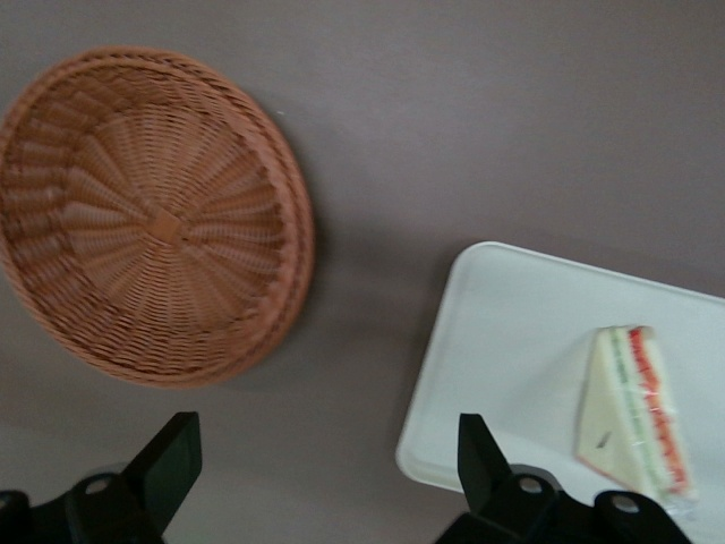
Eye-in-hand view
From this vantage point, how far off is the tray at pixel (x=510, y=340)? (in cm) Digits only. Answer: 42.6
Give me the depth of the wedge at pixel (x=630, y=406). (in cm) Digits only. Answer: 37.1
How far is the point at (x=624, y=145) from me, looking through this camera? (in cm) Digits only. Answer: 37.6
